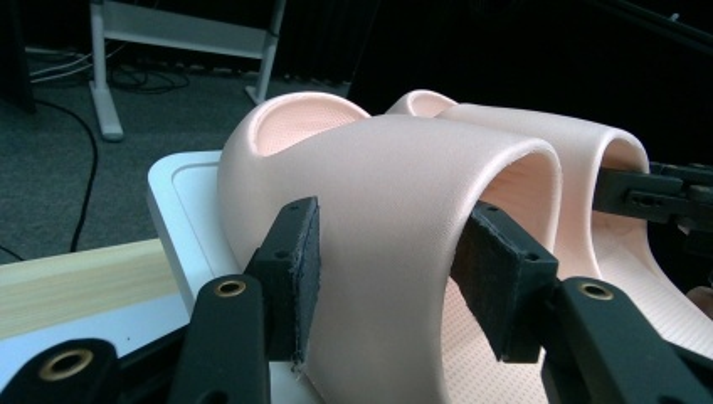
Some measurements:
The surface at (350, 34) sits 7.8 ft from the camera.
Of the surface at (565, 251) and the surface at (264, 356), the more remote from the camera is the surface at (565, 251).
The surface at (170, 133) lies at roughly 5.1 ft from the camera.
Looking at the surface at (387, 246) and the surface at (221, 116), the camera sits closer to the surface at (387, 246).
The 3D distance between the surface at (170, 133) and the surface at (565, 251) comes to 5.6 ft.
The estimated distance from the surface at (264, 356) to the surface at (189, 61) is 7.6 ft.
